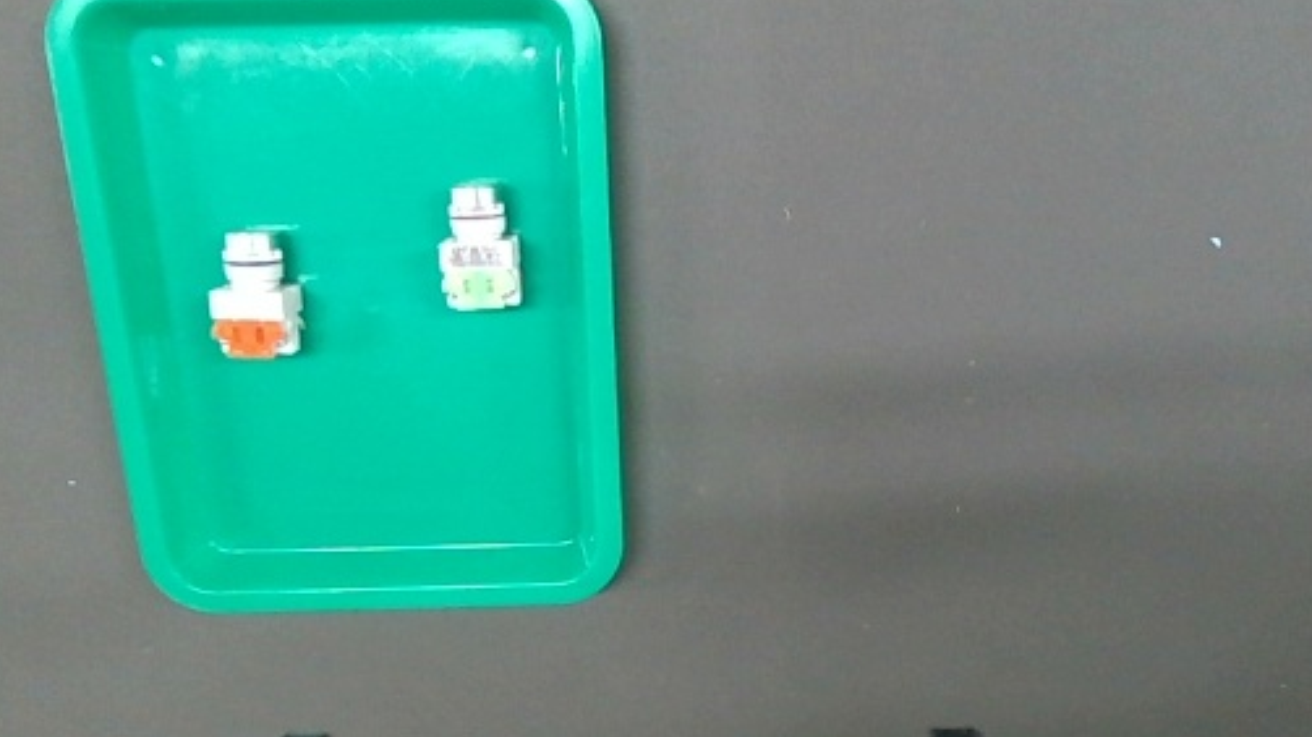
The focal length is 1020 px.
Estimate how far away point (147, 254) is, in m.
0.524
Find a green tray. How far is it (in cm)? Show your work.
Pixel: (411, 463)
Edge pixels: (92, 296), (609, 274)
Size in the image = √((609 - 92)² + (296 - 274)²) = 517 px
True size ≈ 26.5 cm
Distance from the camera = focal length × true size / size in the image = 1020 × 26.5 / 517 = 52.3 cm
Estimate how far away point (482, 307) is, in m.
0.518
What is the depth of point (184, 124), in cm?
51.5
